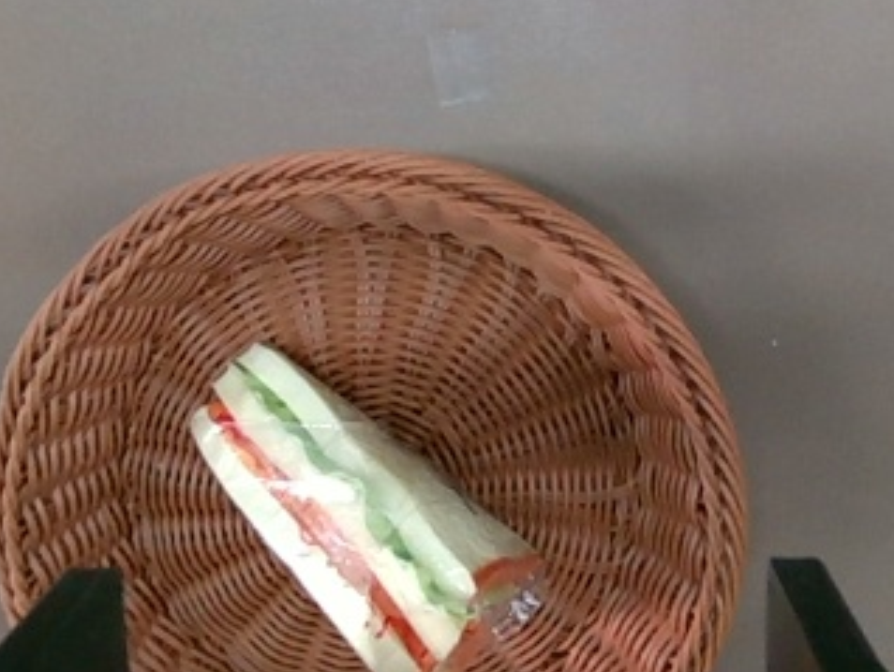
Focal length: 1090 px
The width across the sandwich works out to 0.059 m.
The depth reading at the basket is 0.426 m.
